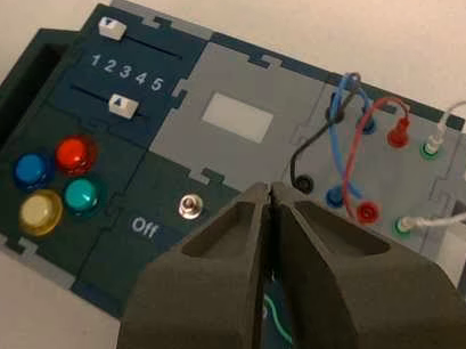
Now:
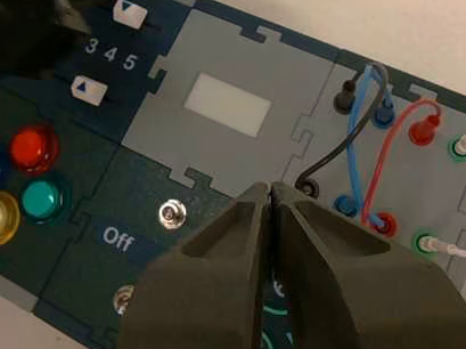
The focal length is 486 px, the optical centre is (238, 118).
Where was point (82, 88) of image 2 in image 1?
[118, 103]
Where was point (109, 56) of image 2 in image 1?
[140, 79]
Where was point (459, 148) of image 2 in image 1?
[429, 148]
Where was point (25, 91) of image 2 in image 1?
[69, 108]
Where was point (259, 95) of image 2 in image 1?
[263, 109]
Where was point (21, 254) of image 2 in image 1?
[62, 242]
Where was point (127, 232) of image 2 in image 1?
[152, 221]
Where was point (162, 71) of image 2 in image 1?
[183, 91]
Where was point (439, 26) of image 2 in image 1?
[418, 60]
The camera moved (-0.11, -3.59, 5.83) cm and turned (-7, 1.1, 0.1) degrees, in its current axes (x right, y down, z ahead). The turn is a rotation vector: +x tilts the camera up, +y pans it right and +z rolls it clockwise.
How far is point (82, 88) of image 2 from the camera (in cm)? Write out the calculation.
Match in image 1: (118, 103)
Lens distortion: small
Corrected for the turn = (118, 103) rotated by (7, -1.1, -0.1) degrees = (107, 43)
Parallax in y = 43 - 88 = -45 px
Pixels from centre = 43 - 118 = -75 px
Depth = (focal length * move down - pixels from centre * move ahead) / parallax = (486 * (-3.59) - (-75) * 5.83) / (-45) = (-1744.74 - (-437.25)) / (-45) = -1307.49 / (-45) = 29.1 cm
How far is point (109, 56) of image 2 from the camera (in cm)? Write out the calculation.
Match in image 1: (140, 79)
Lens distortion: small
Corrected for the turn = (140, 79) rotated by (7, -1.1, -0.1) degrees = (128, 18)
Parallax in y = 18 - 56 = -38 px
Pixels from centre = 18 - 118 = -100 px
Depth = (focal length * move down - pixels from centre * move ahead) / parallax = (486 * (-3.59) - (-100) * 5.83) / (-38) = (-1744.74 - (-583)) / (-38) = -1161.74 / (-38) = 30.6 cm
